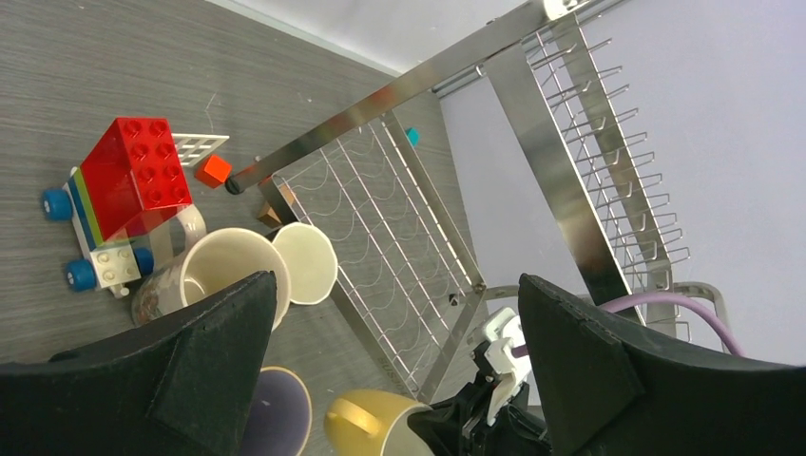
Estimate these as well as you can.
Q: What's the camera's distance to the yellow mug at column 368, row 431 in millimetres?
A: The depth is 359 mm.
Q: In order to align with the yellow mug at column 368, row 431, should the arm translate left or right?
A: I'd say left.
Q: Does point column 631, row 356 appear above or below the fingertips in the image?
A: Point column 631, row 356 appears below the fingertips in the image.
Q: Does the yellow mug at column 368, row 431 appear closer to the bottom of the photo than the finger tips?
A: Yes.
